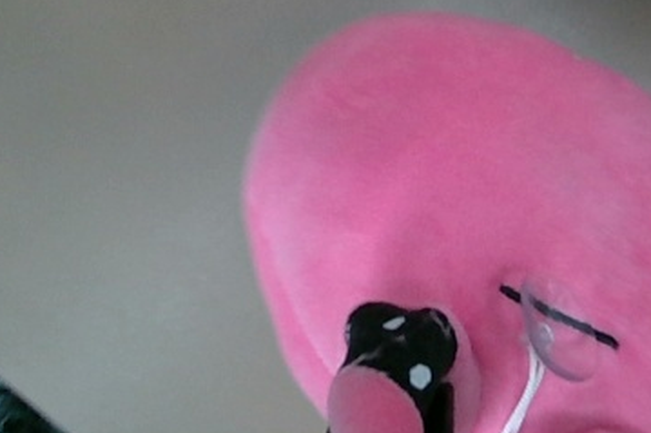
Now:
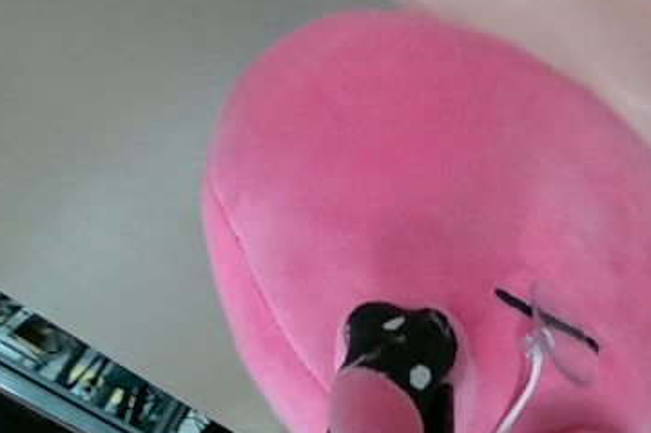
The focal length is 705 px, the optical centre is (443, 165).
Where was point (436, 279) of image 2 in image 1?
moved
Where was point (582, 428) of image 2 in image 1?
moved
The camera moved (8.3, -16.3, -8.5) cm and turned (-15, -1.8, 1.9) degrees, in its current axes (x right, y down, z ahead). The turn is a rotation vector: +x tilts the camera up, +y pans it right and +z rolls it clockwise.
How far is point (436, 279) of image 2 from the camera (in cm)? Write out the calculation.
Match in image 1: it moved, so can't triangulate
Estimated depth: about 17.5 cm
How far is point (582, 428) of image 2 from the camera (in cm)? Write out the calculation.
Match in image 1: it moved, so can't triangulate
Estimated depth: about 16.7 cm
